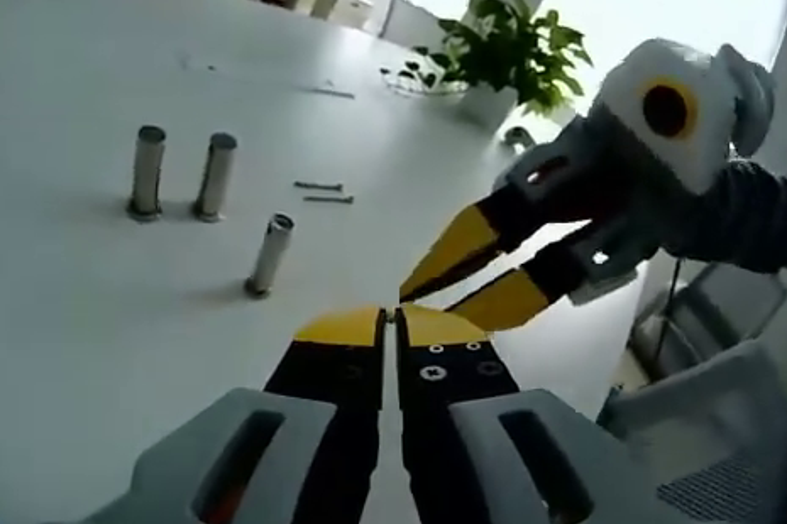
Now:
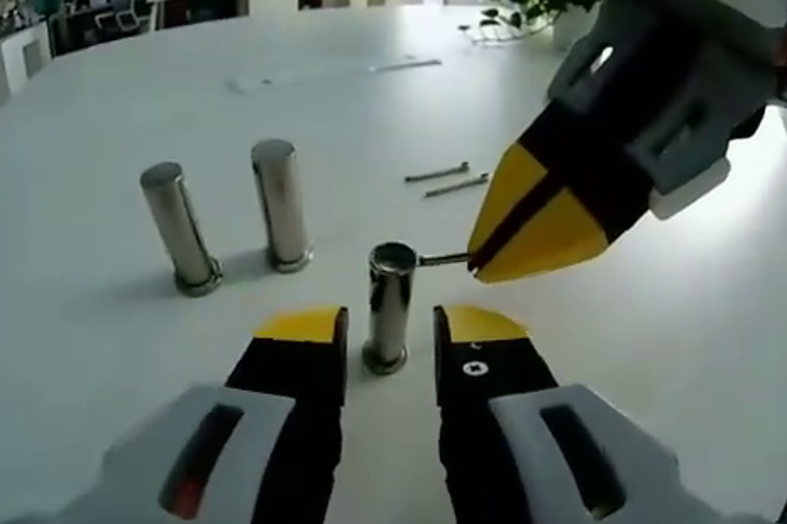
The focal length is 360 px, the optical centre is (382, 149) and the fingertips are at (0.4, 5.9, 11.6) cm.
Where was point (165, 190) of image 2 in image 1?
[151, 147]
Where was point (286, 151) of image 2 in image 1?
[232, 145]
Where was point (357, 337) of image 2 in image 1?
[245, 271]
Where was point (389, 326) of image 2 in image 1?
[267, 267]
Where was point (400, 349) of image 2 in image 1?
[269, 283]
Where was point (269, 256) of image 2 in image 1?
[196, 207]
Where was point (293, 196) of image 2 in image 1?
[227, 176]
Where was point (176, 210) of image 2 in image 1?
[153, 162]
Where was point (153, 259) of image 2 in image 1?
[108, 183]
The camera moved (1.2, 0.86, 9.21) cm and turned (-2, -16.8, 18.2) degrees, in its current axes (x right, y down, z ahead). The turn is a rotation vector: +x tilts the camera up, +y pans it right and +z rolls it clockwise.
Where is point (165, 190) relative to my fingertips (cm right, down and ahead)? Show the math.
Match in image 1: (151, 147)
Lens distortion: too large to triangulate
Estimated depth: about 12.2 cm
Right of the camera: about -8.5 cm
Down from the camera: about 1.6 cm
Offset = (right, down, depth) - fingertips = (-8.5, 1.6, 12.2) - (0.4, 5.9, 11.6) = (-8.9, -4.3, 0.6) cm
Would the fingertips close on that exact spot? no
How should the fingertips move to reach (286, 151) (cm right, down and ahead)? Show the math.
Match in image 1: (232, 145)
Lens distortion: too large to triangulate
Estimated depth: about 14.7 cm
Right of the camera = (x - centre x) * depth / focal length = (286 - 382) * 14.7 / 360 = -3.9 cm
Down from the camera = (y - centre y) * depth / focal length = (151 - 149) * 14.7 / 360 = 0.1 cm
Offset = (right, down, depth) - fingertips = (-3.9, 0.1, 14.7) - (0.4, 5.9, 11.6) = (-4.3, -5.8, 3.1) cm
Would the fingertips close on that exact spot? no
